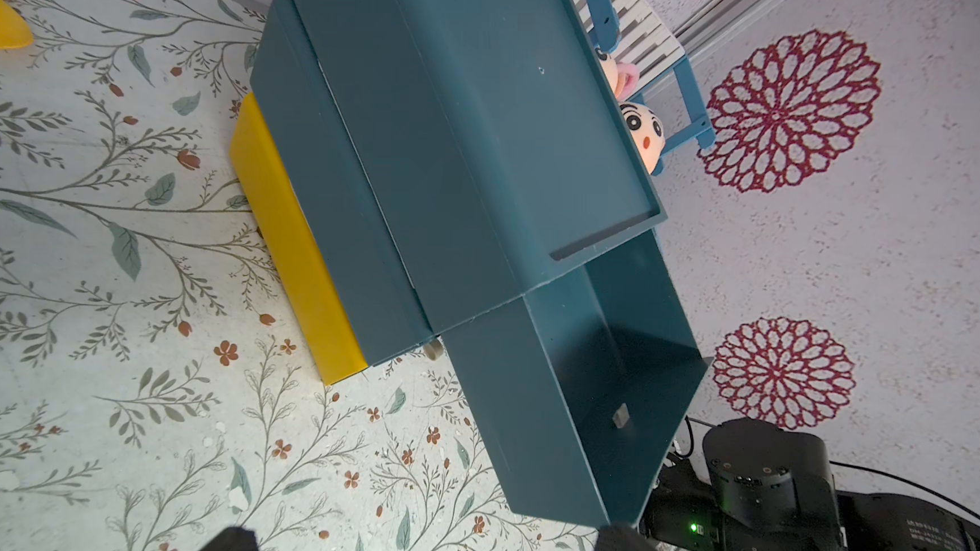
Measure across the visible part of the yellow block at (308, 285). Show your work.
Real size ≈ 19.1 cm
Opposite edges: (238, 118), (347, 376)
Size in pixels = √((347 − 238)² + (376 − 118)²) = 280 px
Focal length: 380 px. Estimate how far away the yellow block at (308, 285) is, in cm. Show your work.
Depth = focal length × real size ÷ size in pixels = 380 × 19.1 ÷ 280 = 25.9 cm
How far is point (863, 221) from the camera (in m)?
0.53
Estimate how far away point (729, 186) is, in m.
0.64
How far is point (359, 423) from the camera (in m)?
0.33
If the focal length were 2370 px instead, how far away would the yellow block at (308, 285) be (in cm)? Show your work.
Depth = focal length × real size ÷ size in pixels = 2370 × 19.1 ÷ 280 = 161.7 cm
